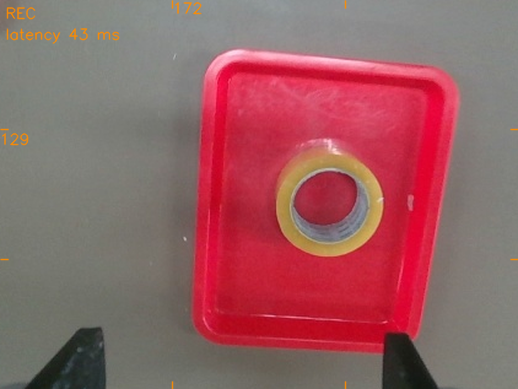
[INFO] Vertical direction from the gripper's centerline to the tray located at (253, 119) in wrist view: up
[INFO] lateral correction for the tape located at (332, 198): right
